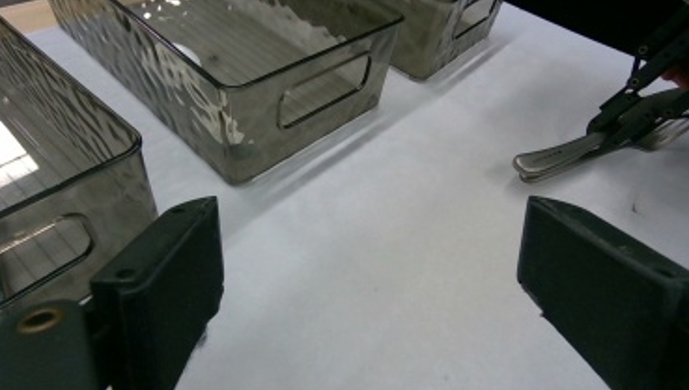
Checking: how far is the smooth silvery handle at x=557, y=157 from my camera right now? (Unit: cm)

About 30.1 cm.

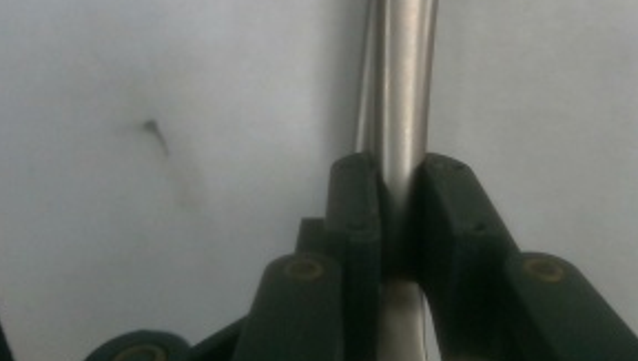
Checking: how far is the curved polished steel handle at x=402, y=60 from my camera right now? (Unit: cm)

About 8.6 cm.

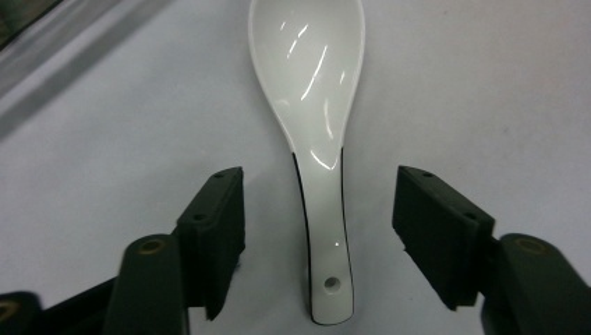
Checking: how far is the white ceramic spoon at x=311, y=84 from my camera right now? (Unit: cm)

About 10.7 cm.

